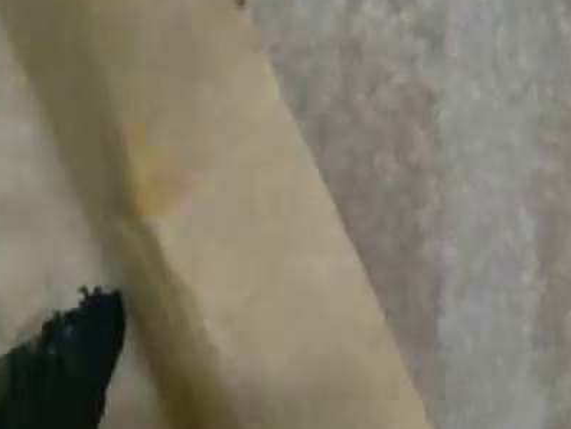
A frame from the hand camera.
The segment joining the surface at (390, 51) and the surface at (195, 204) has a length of 0.079 m.
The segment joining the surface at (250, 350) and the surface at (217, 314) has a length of 0.009 m.
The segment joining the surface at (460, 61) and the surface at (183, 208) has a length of 0.109 m.
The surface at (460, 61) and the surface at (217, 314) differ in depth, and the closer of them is the surface at (217, 314).
